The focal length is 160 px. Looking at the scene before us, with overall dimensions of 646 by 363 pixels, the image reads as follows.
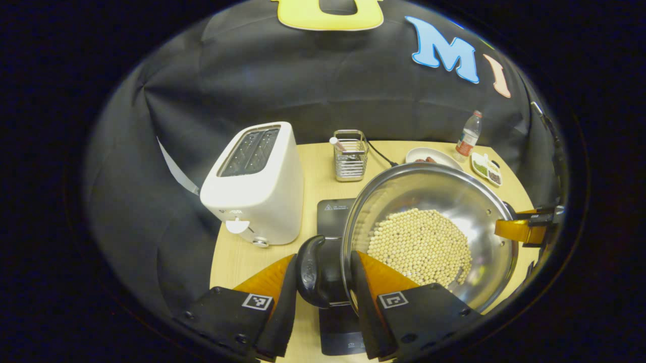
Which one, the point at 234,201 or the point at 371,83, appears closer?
the point at 234,201

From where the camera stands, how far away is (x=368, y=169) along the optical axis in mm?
435

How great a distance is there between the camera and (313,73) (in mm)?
335

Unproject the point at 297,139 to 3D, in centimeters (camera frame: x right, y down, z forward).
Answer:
(-8.4, -16.3, 50.8)

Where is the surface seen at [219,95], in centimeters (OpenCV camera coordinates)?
(-30.7, -29.5, 33.2)

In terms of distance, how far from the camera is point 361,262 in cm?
11.7

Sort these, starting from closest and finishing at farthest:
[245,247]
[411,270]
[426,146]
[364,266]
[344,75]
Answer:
[364,266]
[411,270]
[245,247]
[344,75]
[426,146]

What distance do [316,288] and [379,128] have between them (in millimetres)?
531

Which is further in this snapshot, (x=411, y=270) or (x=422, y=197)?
(x=422, y=197)

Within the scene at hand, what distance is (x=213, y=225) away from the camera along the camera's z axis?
46.7cm

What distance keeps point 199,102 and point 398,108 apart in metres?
0.641

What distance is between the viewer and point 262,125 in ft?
0.976

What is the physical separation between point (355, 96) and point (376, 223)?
1.313 ft

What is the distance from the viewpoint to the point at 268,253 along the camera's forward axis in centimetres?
26.9

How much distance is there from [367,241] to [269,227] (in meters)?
0.133

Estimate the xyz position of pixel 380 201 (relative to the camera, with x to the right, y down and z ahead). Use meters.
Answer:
(0.077, 0.029, 0.207)

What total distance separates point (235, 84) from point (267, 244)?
0.464 metres

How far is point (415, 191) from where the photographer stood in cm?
22.0

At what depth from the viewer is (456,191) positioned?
0.200 meters

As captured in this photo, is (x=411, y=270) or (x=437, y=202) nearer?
(x=411, y=270)

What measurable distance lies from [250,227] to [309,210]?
0.543ft

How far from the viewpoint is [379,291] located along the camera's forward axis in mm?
73

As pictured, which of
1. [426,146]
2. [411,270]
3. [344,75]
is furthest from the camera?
[426,146]
